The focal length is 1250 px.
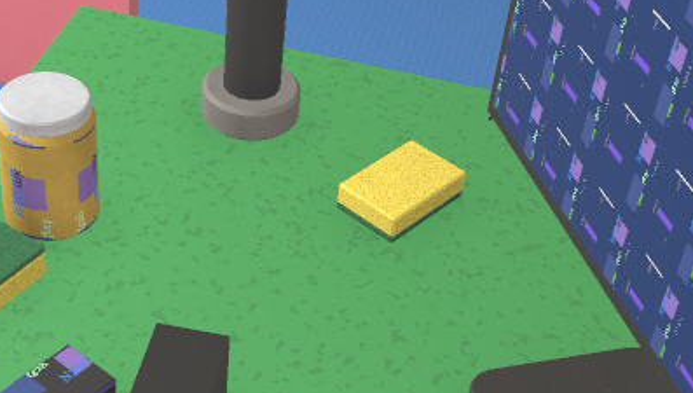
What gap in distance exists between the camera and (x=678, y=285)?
80.4cm

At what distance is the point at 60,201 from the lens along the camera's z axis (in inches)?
39.91

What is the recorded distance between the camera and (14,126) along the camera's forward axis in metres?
0.972

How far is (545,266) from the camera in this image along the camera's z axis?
1085mm

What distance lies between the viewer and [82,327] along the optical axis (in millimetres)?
971

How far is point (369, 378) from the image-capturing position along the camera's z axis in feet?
3.154
